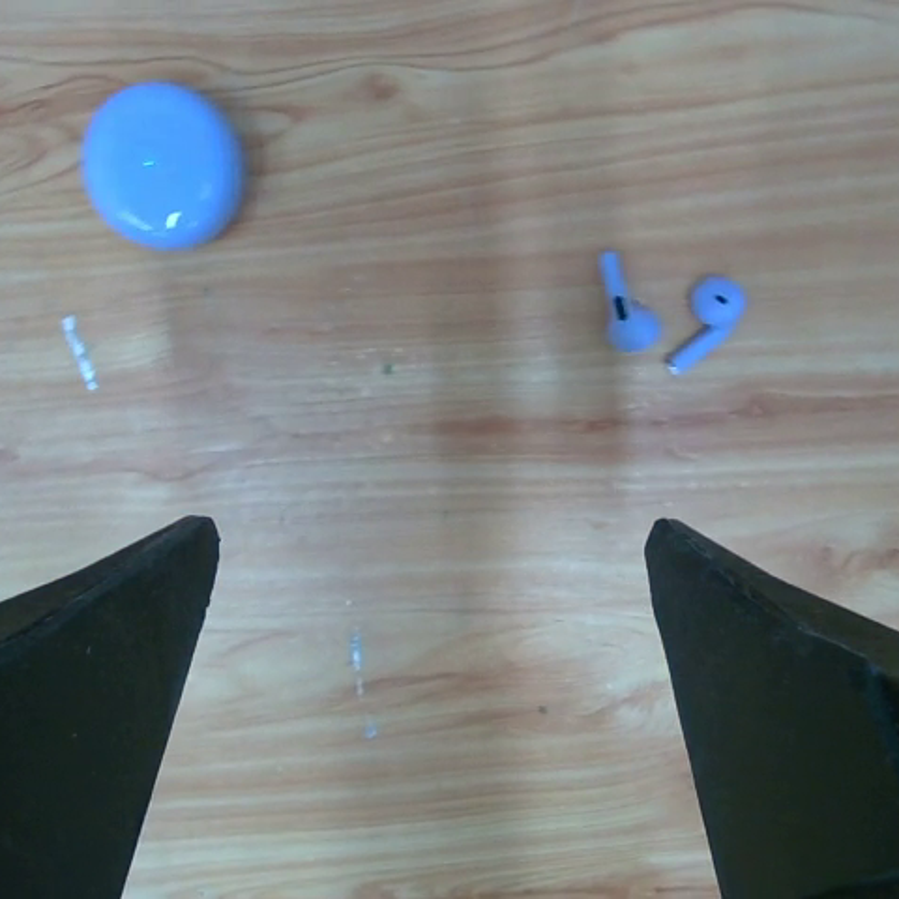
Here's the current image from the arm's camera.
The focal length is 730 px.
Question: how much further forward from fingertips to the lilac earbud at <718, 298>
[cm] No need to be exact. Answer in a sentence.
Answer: The forward distance from the fingertips along the tool axis to the lilac earbud at <718, 298> is 10 cm.

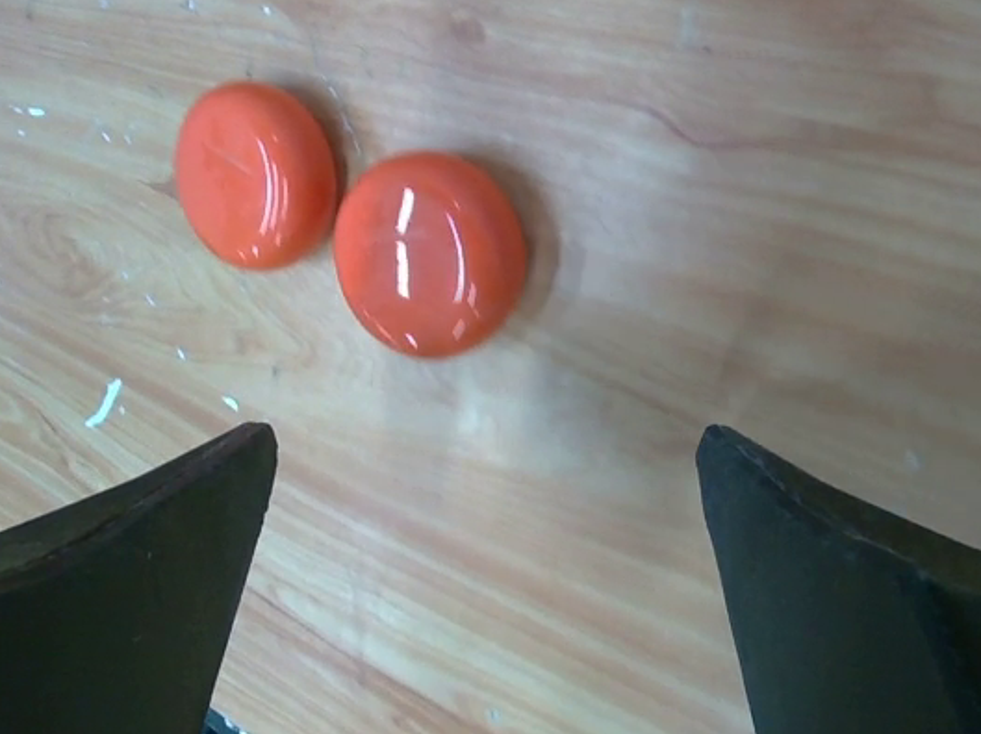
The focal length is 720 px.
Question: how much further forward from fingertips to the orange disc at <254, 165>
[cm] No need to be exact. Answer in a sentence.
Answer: The forward distance from the fingertips along the tool axis to the orange disc at <254, 165> is 7 cm.

